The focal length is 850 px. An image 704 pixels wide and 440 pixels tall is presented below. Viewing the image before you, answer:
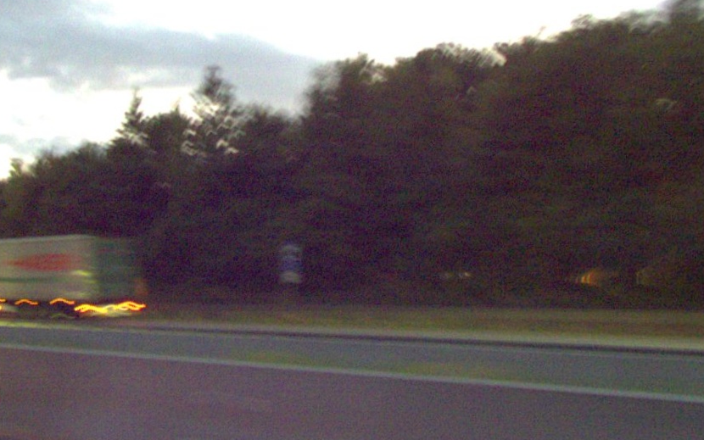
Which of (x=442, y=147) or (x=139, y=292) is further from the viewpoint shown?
(x=442, y=147)

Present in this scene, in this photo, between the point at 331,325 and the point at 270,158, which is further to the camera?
the point at 270,158

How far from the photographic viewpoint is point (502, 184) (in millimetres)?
37659

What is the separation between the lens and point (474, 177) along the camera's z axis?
38.3 metres

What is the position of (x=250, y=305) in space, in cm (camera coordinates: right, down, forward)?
(-511, 418, 4225)

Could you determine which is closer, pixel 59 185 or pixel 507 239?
pixel 507 239

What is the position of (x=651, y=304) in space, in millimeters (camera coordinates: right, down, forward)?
(10658, 3036, 32914)

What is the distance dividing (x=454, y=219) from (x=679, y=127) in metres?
9.59

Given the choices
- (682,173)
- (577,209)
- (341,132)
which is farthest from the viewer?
(341,132)

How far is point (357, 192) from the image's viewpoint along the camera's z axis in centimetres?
4073

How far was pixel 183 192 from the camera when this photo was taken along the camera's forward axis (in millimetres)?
47175

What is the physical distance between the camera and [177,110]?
157 feet

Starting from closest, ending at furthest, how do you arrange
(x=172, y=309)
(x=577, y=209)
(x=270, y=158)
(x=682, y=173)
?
(x=577, y=209) → (x=682, y=173) → (x=172, y=309) → (x=270, y=158)

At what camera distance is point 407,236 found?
3860 centimetres

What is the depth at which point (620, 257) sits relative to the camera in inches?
1337

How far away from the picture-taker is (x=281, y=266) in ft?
137

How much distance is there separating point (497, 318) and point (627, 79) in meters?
11.3

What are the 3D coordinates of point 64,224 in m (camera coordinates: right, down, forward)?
(-17.66, 0.19, 50.00)

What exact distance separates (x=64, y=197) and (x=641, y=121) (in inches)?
1311

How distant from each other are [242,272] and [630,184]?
18809mm

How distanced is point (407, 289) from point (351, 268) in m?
3.52

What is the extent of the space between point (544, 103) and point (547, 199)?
14.5 feet

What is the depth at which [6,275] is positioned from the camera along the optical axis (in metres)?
40.3
